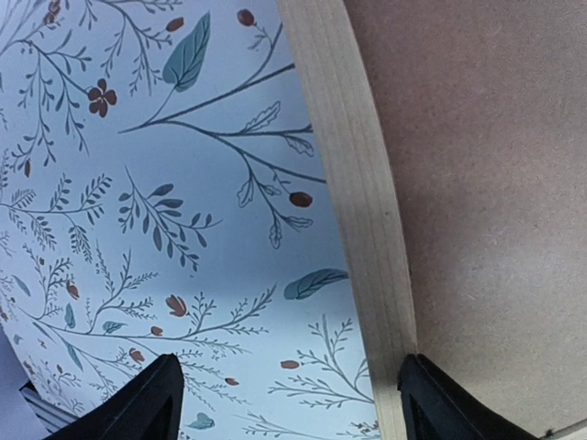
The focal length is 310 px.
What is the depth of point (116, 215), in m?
0.133
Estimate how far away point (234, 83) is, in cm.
10.7
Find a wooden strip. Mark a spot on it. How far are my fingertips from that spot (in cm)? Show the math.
Where the fingertips would meet: pixel (291, 373), depth ≈ 9.4 cm
Wooden strip: pixel (328, 63), depth ≈ 7.6 cm
Forward = object depth - fingertip depth = 7.6 - 9.4 = -1.8 cm
Right of the fingertips ≈ 1.0 cm
Down from the fingertips ≈ -9.2 cm
Straight-line distance = √(forward² + right² + down²) = √((-1.8)² + 1.0² + (-9.2)²) = 9.4 cm
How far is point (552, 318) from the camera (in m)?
0.082
